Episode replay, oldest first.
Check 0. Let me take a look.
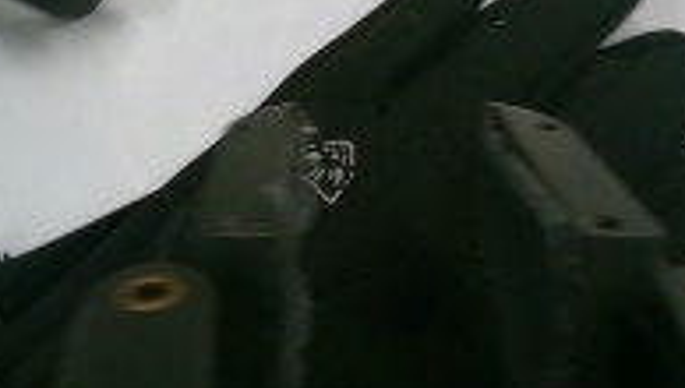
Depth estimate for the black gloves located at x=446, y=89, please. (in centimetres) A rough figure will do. 19 centimetres from the camera.
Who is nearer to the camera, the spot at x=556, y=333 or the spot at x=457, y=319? The spot at x=556, y=333 is in front.
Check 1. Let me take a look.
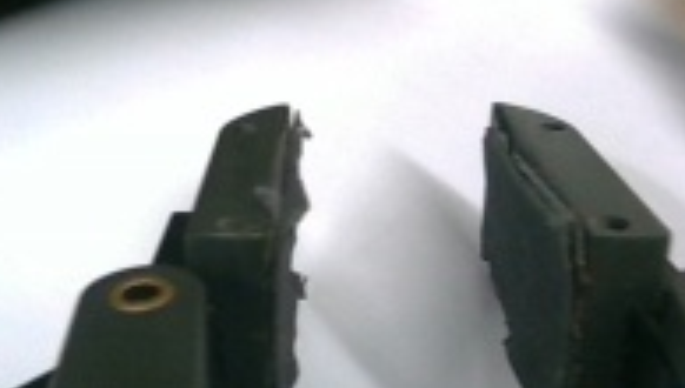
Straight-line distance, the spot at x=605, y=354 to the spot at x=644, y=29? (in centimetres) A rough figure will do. roughly 8 centimetres
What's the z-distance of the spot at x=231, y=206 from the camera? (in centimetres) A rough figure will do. The camera is 7 centimetres from the spot at x=231, y=206.
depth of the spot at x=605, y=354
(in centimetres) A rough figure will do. Looks like 7 centimetres.
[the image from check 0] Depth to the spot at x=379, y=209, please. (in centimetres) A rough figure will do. That's 18 centimetres.
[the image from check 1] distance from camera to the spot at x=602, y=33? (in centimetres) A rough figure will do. It's 13 centimetres away.
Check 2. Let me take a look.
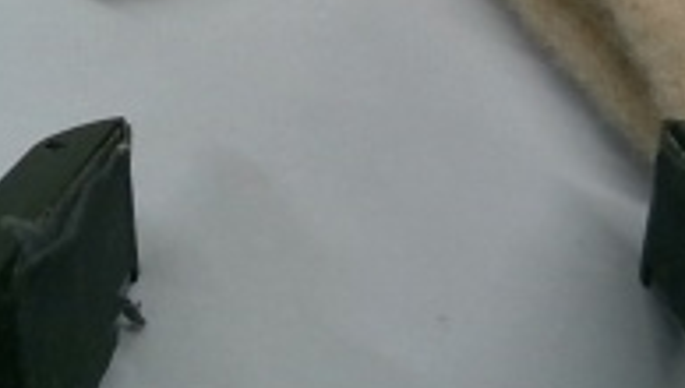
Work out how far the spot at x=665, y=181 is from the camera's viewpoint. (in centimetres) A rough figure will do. Depth: 9 centimetres.
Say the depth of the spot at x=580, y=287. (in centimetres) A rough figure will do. Depth: 11 centimetres.
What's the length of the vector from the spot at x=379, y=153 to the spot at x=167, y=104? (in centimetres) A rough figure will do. approx 3 centimetres
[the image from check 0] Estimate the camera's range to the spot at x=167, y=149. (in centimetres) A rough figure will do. 19 centimetres.
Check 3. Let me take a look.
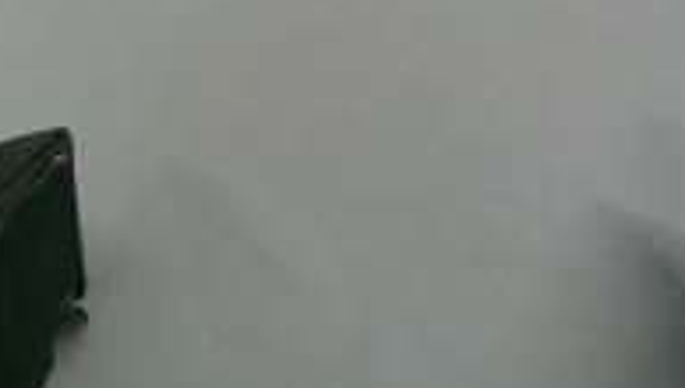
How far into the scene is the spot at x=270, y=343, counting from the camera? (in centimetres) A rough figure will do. The depth is 11 centimetres.
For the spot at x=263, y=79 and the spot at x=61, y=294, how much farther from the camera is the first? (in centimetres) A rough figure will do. It's 3 centimetres deeper.
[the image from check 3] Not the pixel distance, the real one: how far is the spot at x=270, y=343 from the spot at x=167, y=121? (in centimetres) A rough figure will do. It comes to 4 centimetres.
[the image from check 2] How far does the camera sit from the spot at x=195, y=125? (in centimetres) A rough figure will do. Approximately 12 centimetres.
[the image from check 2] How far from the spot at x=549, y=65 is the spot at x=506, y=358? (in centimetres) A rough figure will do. Straight line: 5 centimetres.
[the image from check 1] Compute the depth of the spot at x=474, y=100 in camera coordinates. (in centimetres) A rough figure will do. About 13 centimetres from the camera.
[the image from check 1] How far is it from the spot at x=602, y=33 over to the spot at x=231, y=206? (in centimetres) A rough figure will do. They're about 9 centimetres apart.
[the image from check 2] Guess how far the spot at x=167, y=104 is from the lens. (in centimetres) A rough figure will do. The spot at x=167, y=104 sits about 12 centimetres away.
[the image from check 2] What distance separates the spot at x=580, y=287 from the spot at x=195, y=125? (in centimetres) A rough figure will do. About 6 centimetres, straight-line.
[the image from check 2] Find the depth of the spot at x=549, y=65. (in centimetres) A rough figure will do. Around 12 centimetres.
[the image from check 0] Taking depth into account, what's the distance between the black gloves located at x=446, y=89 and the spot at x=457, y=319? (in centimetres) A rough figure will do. About 6 centimetres, straight-line.
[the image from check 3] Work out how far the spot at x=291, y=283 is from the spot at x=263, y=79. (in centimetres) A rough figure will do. About 3 centimetres.
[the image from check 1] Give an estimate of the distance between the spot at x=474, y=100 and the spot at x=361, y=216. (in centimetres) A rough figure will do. Approximately 3 centimetres.
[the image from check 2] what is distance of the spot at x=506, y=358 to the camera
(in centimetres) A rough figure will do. Maybe 11 centimetres.
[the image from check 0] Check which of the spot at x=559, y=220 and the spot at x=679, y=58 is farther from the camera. Probably the spot at x=679, y=58.
